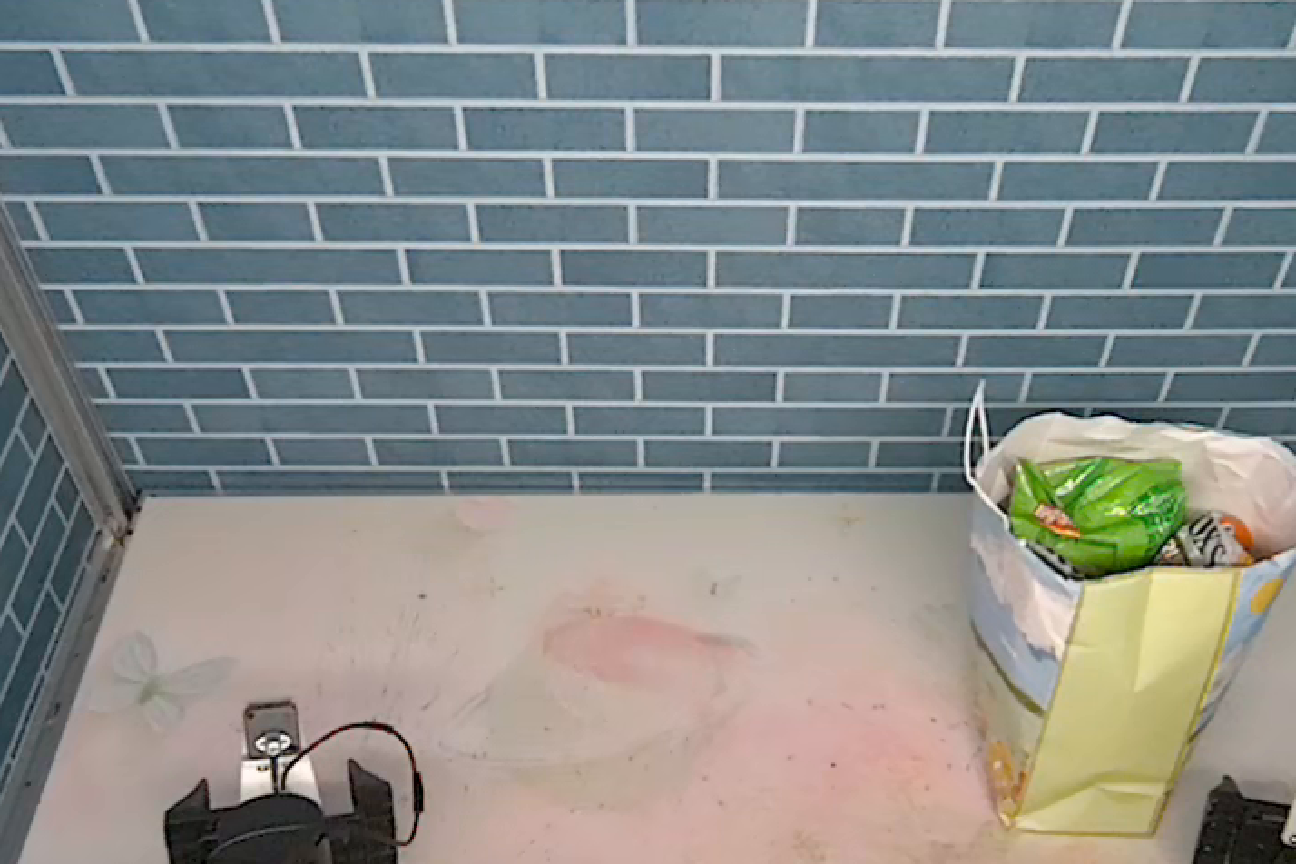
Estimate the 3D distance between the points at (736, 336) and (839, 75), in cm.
24.6
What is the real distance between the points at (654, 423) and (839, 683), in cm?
30.1
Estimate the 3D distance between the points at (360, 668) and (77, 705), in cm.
23.0
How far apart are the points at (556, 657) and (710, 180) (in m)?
0.41
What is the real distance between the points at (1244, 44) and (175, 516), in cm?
97.9
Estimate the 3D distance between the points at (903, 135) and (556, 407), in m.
0.39
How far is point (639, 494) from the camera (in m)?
1.27
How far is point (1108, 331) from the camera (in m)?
1.15
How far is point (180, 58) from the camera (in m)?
0.96
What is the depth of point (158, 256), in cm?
109.1
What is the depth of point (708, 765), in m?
1.06
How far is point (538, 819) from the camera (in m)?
1.03
